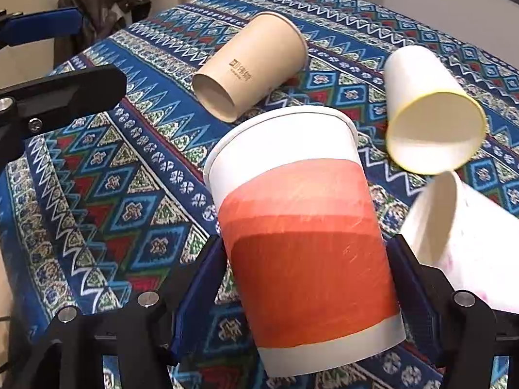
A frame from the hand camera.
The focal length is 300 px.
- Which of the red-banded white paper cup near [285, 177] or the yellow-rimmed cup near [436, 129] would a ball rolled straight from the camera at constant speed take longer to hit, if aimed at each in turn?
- The yellow-rimmed cup
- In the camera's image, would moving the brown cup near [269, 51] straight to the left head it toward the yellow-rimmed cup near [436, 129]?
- No
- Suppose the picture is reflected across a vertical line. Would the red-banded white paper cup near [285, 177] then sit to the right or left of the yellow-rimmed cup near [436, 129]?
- Right
